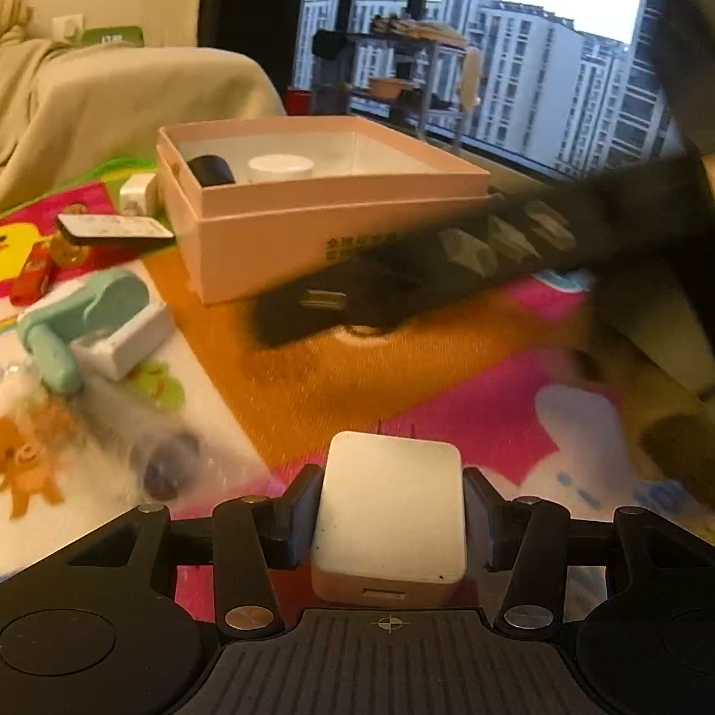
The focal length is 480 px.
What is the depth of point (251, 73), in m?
0.457
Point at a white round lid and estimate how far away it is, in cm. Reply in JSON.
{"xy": [281, 168], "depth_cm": 34.4}
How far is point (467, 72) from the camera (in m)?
1.959
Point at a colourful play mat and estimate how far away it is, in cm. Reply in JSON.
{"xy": [324, 366], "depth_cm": 22.6}
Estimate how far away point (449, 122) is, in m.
2.195
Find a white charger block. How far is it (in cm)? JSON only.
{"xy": [391, 512], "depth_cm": 11.6}
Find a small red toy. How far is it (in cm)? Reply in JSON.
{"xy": [33, 277], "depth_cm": 23.2}
